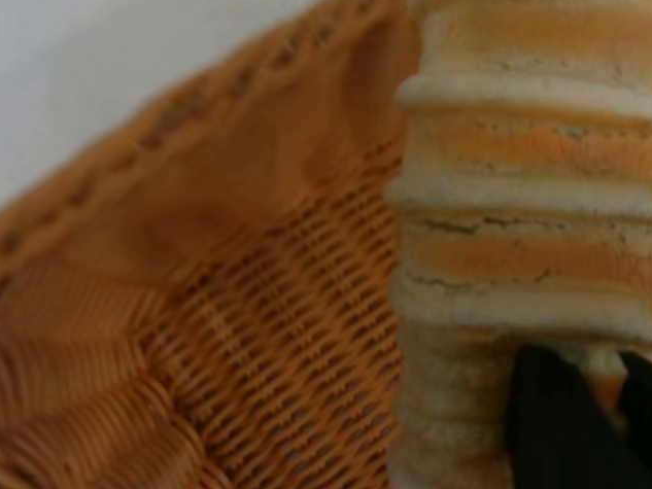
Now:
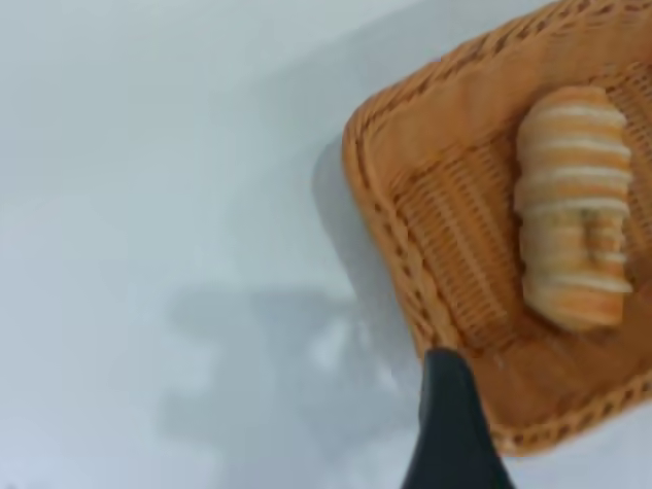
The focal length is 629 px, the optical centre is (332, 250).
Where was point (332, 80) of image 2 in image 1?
[21, 141]
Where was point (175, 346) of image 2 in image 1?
out of view
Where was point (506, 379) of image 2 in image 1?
out of view
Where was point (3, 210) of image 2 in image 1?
out of view
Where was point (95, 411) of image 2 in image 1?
out of view
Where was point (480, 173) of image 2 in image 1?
[289, 276]
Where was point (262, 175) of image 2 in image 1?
out of view
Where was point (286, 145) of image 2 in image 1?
out of view
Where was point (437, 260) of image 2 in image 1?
[229, 435]
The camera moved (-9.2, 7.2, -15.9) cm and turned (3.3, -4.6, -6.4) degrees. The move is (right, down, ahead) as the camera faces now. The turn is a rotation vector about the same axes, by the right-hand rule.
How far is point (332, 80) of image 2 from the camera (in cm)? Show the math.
Same point in image 1: (21, 141)
Lens distortion: small
Without the rotation = (21, 141) rotated by (-3.3, 4.6, 6.4) degrees = (95, 151)
Parallax in x = 95 - 332 = -237 px
Pixels from centre = 95 - 332 = -237 px
Depth = (focal length * move right - pixels from centre * move ahead) / parallax = (629 * (-9.2) - (-237) * (-15.9)) / (-237) = (-5786.8 - 3768.3) / (-237) = -9555.1 / (-237) = 40.3 cm
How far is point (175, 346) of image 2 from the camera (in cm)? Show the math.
Same point in image 1: out of view, so can't triangulate
Depth by eye ~ 38.3 cm
